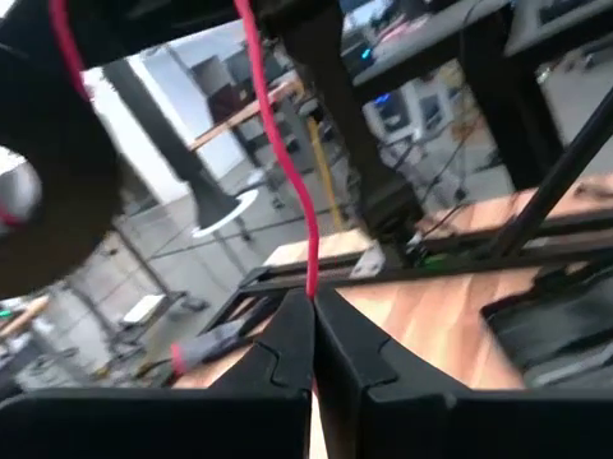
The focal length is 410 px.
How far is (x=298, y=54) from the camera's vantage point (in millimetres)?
437

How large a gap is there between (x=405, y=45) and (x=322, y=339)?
89.4 cm

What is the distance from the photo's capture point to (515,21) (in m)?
0.84

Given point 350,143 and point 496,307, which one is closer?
point 496,307

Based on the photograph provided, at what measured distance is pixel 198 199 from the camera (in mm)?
2146

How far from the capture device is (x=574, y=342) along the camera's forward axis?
1.210 ft

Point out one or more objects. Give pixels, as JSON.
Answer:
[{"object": "loose red cord", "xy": [290, 168]}]

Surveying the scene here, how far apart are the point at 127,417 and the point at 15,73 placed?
0.08 meters

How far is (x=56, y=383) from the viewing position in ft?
8.28

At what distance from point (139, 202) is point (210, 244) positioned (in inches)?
46.21

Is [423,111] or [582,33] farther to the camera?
[423,111]

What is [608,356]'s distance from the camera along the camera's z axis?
0.34 meters

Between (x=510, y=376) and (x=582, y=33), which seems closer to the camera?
(x=510, y=376)

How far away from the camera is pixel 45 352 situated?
2.51 meters

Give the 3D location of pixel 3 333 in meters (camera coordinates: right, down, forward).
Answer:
(-1.633, 0.561, 2.088)

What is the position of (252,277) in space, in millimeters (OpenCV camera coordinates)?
(-115, 100, 862)

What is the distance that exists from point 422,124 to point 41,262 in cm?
236.1

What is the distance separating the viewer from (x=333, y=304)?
91 millimetres
